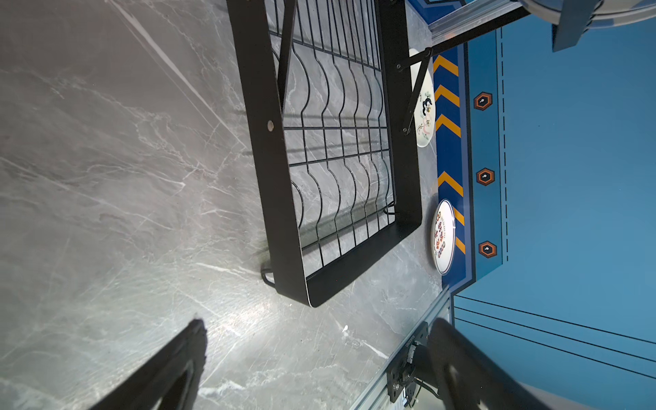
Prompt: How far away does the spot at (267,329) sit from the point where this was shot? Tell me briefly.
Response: 10.1 inches.

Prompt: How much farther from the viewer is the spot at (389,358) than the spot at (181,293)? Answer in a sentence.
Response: The spot at (389,358) is farther by 10.4 inches.

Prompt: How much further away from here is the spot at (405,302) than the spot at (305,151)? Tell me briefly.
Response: by 8.7 inches

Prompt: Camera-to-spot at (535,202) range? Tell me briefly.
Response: Estimated at 23.0 inches.

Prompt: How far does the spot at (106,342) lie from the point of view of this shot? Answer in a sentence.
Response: The camera is 6.4 inches from the spot at (106,342).

